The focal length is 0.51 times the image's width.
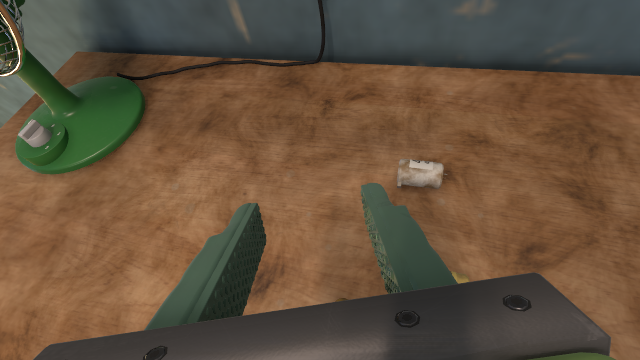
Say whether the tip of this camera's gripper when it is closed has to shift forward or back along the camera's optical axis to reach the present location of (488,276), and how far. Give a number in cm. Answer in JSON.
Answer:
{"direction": "forward", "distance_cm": 15.5}

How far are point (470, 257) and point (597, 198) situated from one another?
0.16 metres

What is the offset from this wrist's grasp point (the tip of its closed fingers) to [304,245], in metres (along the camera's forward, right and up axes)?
(0.202, -0.014, -0.057)

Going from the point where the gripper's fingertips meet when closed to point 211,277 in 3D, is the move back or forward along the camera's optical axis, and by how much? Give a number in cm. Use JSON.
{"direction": "back", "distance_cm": 7.0}

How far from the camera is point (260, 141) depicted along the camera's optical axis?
487 mm

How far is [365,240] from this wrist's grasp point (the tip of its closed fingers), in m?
0.21

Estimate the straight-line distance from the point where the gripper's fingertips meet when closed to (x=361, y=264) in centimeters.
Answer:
20.1

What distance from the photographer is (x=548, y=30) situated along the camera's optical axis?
465 millimetres

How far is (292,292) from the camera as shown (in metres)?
0.36

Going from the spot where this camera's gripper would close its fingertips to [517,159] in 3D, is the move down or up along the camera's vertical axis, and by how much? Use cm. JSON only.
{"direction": "up", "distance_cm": 4.4}

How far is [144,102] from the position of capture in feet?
1.86

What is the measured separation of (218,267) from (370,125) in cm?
38.7

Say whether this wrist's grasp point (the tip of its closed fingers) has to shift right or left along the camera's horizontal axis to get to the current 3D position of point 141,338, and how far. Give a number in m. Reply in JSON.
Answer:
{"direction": "left", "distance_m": 0.035}

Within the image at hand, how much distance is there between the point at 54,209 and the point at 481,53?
0.66 metres

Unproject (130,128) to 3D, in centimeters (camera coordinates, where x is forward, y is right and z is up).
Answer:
(52.6, -29.7, 8.1)

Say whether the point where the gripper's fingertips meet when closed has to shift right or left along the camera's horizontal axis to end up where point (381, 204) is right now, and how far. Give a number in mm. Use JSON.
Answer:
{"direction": "right", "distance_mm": 31}

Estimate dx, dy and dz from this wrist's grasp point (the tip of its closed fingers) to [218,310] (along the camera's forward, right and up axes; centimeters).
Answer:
(-7.7, -2.9, -2.4)

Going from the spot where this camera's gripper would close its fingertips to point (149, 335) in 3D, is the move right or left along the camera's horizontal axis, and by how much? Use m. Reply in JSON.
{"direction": "left", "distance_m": 0.033}

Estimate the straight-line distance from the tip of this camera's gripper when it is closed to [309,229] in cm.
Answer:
21.6

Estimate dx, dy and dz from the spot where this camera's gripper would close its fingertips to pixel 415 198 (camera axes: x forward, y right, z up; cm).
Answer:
(21.6, 11.8, -0.4)
